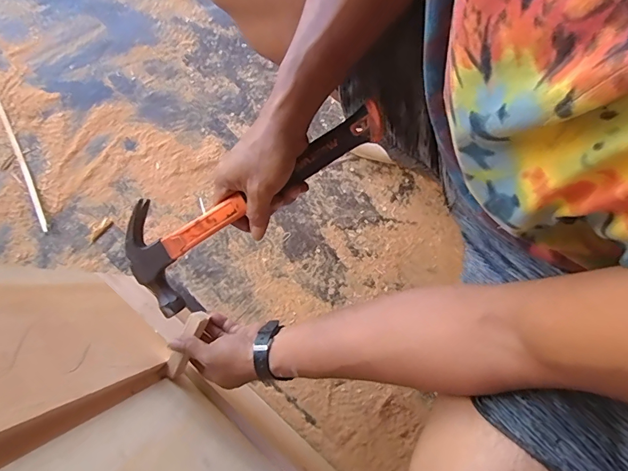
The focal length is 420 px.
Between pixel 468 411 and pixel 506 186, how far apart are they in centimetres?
20.5

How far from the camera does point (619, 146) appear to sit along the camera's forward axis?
0.628 feet

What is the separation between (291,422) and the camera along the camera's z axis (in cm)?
69.3

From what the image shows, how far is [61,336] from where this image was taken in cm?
39.4

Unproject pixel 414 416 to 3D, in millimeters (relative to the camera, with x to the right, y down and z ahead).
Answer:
(168, 305, 715)

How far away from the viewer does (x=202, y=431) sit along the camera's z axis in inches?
18.54

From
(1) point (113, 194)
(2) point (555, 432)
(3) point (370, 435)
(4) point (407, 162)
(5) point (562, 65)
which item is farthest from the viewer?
(1) point (113, 194)

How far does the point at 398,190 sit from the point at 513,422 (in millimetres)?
517

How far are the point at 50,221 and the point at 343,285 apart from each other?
0.567 metres

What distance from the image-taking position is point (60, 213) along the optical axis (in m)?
0.764

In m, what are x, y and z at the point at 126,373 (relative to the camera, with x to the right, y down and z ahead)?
(-0.197, 0.145, 0.422)

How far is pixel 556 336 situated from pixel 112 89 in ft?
2.875

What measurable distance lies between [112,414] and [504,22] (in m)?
0.426

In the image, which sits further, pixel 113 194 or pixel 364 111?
pixel 113 194

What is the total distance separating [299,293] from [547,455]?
474mm

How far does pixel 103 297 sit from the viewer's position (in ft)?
1.792

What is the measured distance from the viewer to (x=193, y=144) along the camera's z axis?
80.6 centimetres

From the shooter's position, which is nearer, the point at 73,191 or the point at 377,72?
the point at 377,72

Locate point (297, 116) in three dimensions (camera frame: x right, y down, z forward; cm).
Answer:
(-1.7, -11.7, 41.2)

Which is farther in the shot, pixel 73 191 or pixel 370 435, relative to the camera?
pixel 73 191

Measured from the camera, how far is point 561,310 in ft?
0.873

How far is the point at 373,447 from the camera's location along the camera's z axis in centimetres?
70.2

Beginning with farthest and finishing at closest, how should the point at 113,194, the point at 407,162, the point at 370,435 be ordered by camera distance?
the point at 113,194, the point at 370,435, the point at 407,162
